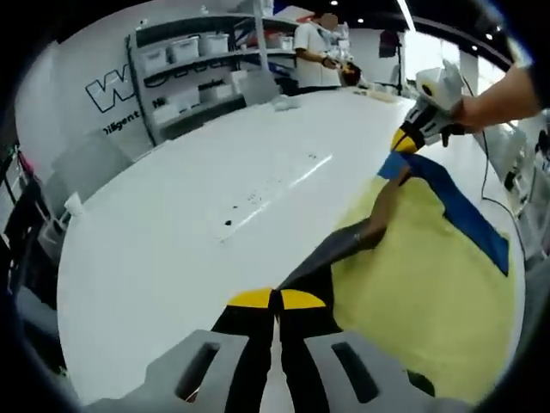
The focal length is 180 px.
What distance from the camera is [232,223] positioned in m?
0.26

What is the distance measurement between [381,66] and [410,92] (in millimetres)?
1931

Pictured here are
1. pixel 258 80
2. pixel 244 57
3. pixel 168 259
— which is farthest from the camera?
pixel 244 57

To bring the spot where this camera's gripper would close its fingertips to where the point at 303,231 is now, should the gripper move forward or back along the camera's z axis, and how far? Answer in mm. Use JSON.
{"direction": "forward", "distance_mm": 107}

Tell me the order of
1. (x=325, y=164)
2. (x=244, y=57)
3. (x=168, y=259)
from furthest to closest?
1. (x=244, y=57)
2. (x=325, y=164)
3. (x=168, y=259)

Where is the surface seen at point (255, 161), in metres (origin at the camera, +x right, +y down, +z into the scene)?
(-0.050, -0.097, 0.384)

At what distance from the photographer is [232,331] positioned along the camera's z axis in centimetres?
6.1

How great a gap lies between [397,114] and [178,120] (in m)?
1.79

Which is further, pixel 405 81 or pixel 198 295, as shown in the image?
pixel 405 81

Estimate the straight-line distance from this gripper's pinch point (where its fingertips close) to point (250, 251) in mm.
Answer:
98

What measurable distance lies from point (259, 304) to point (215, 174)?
329mm

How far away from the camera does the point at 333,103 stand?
78.0cm

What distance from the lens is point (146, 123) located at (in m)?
1.60

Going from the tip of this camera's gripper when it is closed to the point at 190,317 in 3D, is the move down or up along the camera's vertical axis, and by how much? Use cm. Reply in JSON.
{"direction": "down", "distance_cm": 7.0}

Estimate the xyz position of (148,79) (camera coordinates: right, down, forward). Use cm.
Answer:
(-141.3, -137.1, 122.6)

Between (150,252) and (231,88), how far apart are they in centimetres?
217.9

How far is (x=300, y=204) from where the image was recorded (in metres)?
0.27

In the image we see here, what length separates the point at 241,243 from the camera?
0.744ft

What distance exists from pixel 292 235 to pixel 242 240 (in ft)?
0.21

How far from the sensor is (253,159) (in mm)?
390

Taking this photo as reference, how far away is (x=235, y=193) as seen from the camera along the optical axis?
0.31 metres

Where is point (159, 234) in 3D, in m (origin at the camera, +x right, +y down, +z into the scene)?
(-0.195, 0.046, 0.251)

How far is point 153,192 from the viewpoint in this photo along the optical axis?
34.9 cm

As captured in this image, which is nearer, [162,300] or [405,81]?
[162,300]

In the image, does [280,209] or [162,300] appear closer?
[162,300]

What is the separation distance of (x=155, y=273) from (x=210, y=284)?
9.3cm

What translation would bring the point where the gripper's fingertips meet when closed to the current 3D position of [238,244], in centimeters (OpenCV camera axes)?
(-4.9, -0.1, 10.2)
